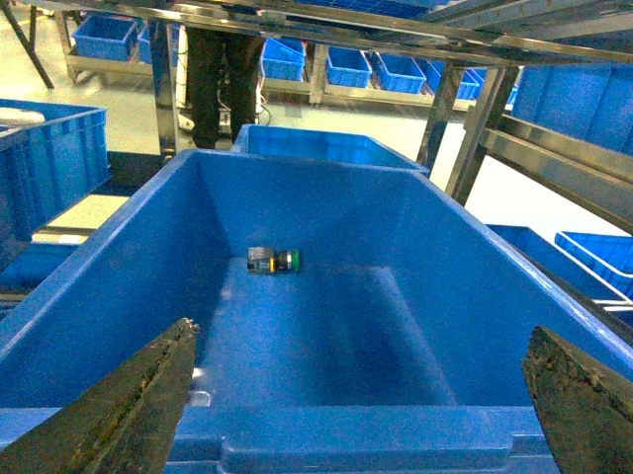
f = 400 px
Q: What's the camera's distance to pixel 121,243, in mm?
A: 310
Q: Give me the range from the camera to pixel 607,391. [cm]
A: 7.4
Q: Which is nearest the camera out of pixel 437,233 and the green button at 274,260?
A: pixel 437,233
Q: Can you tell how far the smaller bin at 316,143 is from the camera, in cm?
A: 101.3
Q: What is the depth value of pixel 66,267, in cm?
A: 25.2
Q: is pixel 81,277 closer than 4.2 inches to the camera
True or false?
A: false
